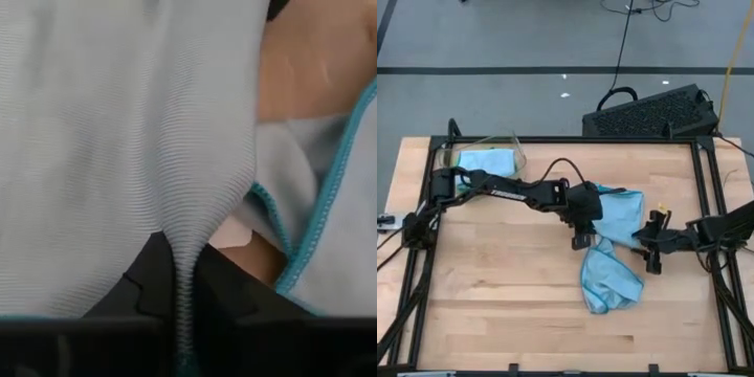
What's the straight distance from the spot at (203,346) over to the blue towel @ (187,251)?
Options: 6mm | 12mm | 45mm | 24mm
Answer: 24mm
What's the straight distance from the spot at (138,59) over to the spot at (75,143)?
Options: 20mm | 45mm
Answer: 45mm
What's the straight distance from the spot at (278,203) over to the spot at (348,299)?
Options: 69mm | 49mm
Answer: 49mm
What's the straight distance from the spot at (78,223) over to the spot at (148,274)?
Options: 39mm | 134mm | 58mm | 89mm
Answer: 58mm
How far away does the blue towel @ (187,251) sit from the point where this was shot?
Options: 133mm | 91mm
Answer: 91mm
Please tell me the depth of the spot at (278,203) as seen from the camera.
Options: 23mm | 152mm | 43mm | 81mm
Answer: 152mm
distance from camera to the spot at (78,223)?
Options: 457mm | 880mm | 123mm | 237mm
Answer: 123mm
